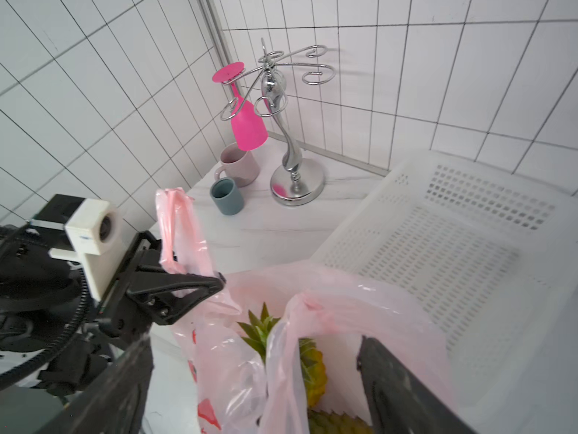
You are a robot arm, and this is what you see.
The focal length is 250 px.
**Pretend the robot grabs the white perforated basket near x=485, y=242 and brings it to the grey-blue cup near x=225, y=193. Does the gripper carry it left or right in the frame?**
Left

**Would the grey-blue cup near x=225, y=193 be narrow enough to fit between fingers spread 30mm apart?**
No

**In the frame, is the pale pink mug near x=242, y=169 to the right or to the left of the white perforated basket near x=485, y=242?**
Left

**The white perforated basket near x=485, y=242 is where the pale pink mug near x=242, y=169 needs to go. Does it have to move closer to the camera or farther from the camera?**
Closer

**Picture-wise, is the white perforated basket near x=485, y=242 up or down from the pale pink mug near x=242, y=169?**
Down

